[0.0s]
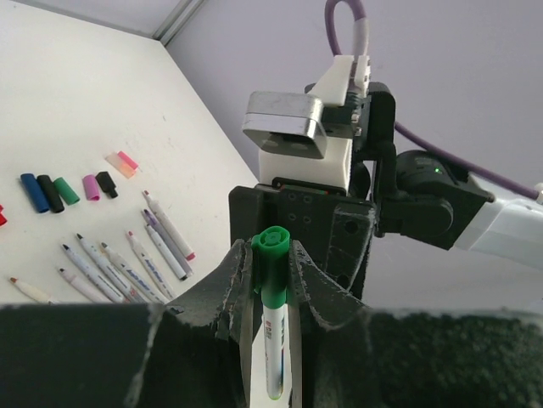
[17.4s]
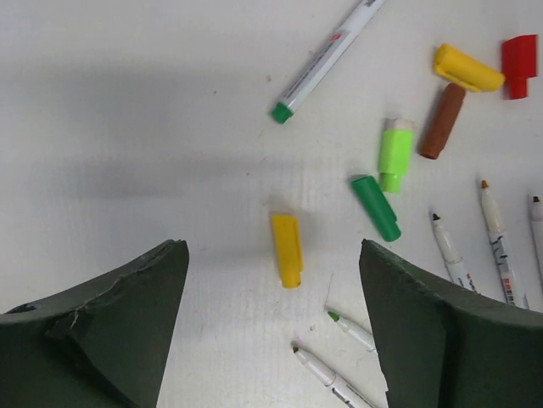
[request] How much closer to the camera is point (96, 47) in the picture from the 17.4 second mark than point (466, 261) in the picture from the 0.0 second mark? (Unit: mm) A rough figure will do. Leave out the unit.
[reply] 506
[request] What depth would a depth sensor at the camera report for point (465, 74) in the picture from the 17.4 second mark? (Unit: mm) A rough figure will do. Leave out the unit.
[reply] 186
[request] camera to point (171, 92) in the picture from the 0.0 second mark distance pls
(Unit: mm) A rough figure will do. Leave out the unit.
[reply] 654
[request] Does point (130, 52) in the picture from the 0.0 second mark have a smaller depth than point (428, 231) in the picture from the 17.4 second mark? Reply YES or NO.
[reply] NO
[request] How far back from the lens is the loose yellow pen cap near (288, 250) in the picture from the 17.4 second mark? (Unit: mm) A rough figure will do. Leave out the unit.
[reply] 182
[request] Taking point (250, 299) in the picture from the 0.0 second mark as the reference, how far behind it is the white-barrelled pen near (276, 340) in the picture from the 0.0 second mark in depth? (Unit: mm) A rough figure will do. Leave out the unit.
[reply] 51
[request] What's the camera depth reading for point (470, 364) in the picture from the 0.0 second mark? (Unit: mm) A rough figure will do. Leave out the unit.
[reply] 30
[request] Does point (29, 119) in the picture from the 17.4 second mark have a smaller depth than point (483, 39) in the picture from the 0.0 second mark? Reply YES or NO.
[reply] YES
